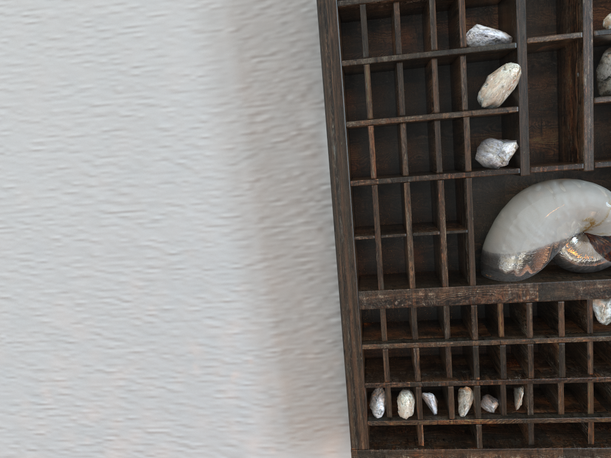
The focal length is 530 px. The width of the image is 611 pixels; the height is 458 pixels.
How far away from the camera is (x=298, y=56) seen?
0.45 metres

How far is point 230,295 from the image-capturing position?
48 centimetres

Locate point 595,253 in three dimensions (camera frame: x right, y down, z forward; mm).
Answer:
(210, 20, 384)

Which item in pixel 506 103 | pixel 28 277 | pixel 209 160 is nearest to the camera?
pixel 506 103

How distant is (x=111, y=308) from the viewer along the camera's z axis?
50 cm

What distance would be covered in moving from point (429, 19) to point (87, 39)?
0.99ft

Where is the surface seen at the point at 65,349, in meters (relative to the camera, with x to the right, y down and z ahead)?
(-0.23, 0.12, 0.51)

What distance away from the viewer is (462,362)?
1.42 feet

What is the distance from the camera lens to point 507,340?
1.28 feet

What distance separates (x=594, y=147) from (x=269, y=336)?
0.31 metres

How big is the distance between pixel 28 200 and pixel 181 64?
7.6 inches

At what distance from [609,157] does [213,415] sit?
402mm

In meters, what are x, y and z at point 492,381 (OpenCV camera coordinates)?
(0.14, 0.12, 0.40)

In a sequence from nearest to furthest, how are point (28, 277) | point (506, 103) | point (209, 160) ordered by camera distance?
1. point (506, 103)
2. point (209, 160)
3. point (28, 277)

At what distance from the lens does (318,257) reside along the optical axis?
1.53ft

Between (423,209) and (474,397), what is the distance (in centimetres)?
15

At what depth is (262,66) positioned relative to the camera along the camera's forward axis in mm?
456

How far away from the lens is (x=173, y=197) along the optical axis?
1.57ft

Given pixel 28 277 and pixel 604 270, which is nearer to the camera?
pixel 604 270

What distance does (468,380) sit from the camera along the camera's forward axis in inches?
15.8

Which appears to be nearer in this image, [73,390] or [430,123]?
[430,123]

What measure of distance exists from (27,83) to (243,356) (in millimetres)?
319

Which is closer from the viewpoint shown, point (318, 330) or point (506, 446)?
point (506, 446)
